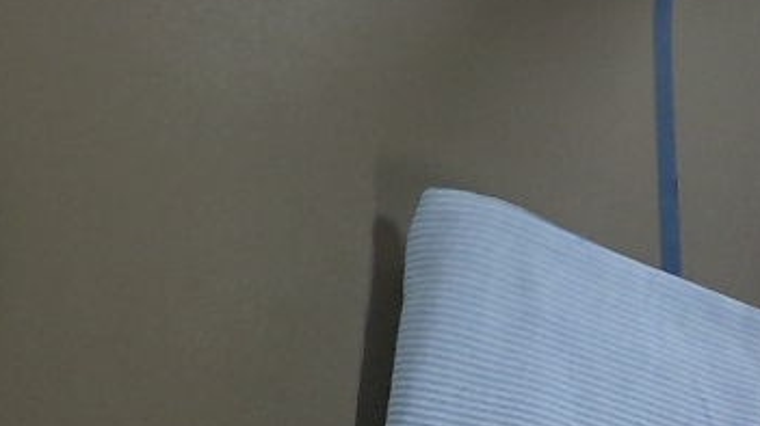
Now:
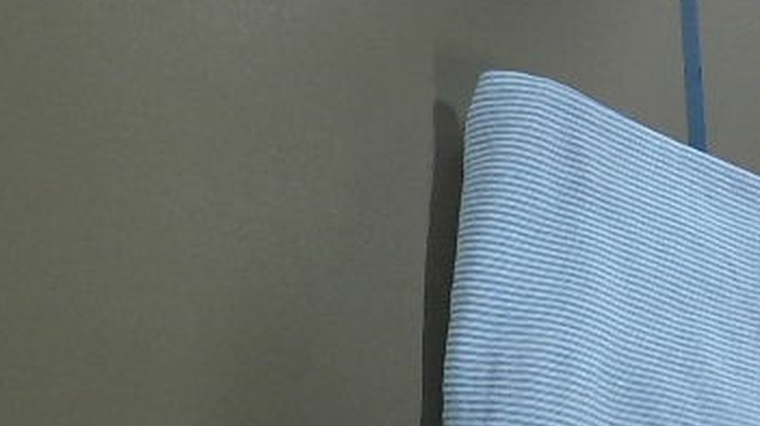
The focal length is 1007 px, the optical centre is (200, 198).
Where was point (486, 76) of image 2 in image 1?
[427, 195]
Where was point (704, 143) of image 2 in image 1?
[678, 264]
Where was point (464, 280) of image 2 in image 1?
[395, 424]
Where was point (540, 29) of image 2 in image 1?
[496, 137]
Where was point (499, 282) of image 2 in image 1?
out of view
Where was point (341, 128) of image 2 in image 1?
[264, 251]
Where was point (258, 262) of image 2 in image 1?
[160, 405]
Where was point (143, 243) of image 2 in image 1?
[27, 385]
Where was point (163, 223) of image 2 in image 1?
[51, 362]
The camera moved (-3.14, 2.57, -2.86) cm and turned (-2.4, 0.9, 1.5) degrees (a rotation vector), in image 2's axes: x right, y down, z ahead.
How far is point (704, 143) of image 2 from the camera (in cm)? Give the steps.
In image 1: (678, 264)
Lens distortion: small
Without the rotation = (678, 264) rotated by (2.4, -0.9, -1.5) degrees = (659, 209)
Shift in y = 209 - 143 = 66 px
Pixels from centre = 209 - 198 = 11 px
Depth = (focal length × move down - pixels from centre × move ahead) / shift = (1007 × 2.57 - 11 × (-2.86)) / 66 = (2587.99 - (-31.46)) / 66 = 2619.45 / 66 = 39.7 cm
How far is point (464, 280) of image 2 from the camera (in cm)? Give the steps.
In image 1: (395, 424)
Lens distortion: small
Without the rotation = (395, 424) rotated by (2.4, -0.9, -1.5) degrees = (382, 375)
Shift in y = 375 - 280 = 95 px
Pixels from centre = 375 - 198 = 177 px
Depth = (focal length × move down - pixels from centre × move ahead) / shift = (1007 × 2.57 - 177 × (-2.86)) / 95 = (2587.99 - (-506.22)) / 95 = 3094.21 / 95 = 32.6 cm
